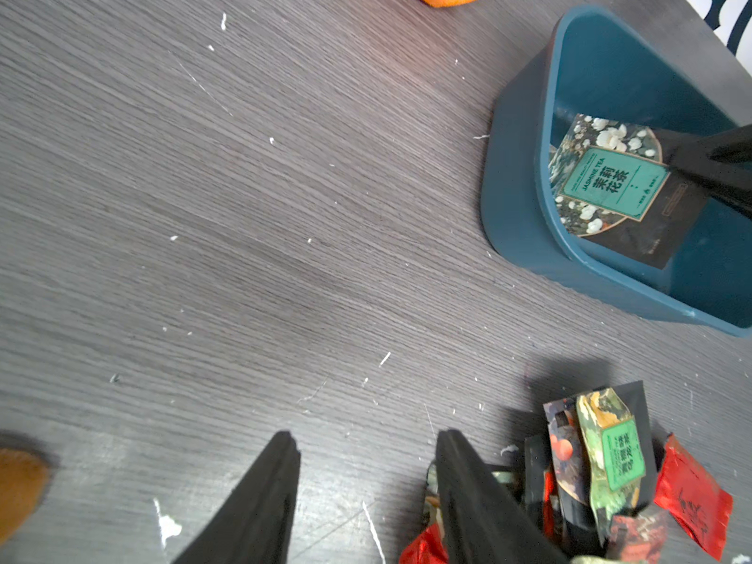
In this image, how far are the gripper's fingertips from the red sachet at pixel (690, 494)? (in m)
0.351 m
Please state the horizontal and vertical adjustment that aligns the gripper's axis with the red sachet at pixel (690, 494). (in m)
right 0.280 m and down 0.188 m
